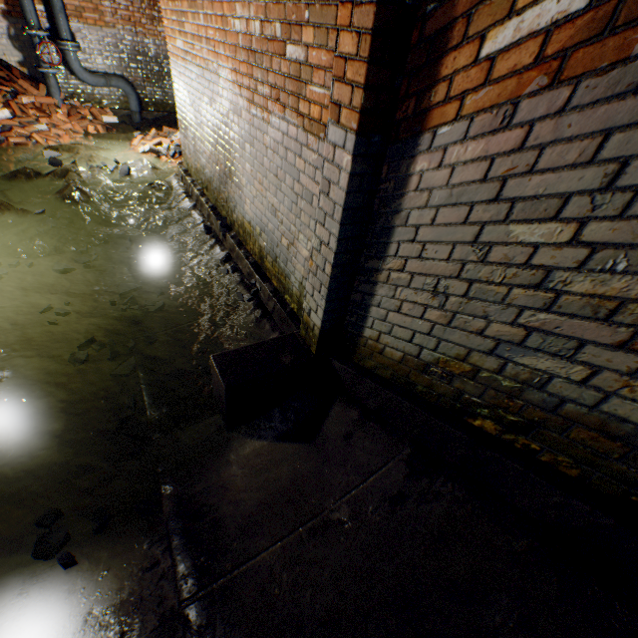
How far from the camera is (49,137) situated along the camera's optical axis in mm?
6551

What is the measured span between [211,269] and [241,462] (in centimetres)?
267

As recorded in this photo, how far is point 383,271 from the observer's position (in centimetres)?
193

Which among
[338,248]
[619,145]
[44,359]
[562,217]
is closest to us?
[619,145]

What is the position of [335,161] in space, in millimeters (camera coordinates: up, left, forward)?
(843, -88, 1713)

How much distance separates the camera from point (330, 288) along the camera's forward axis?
212 centimetres

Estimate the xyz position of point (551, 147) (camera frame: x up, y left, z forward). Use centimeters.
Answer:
(57, -78, 106)

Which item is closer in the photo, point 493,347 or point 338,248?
point 493,347

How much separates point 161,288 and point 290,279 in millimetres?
1936

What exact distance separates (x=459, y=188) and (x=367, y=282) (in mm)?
828

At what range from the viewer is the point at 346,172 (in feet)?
5.44

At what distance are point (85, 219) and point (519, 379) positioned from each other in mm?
5781

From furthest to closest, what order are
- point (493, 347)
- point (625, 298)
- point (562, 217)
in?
point (493, 347) → point (562, 217) → point (625, 298)

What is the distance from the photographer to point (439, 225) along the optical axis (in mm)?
1516

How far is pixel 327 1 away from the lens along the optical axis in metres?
1.71

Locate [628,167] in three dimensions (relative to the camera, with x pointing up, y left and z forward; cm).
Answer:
(44, -89, 92)

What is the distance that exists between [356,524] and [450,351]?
997 mm

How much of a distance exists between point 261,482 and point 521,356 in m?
1.64

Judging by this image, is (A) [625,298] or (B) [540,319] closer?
(A) [625,298]

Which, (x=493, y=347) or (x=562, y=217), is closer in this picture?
(x=562, y=217)

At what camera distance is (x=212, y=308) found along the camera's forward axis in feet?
12.2

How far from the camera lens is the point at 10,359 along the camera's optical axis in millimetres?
3109

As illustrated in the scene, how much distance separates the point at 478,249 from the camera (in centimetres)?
138
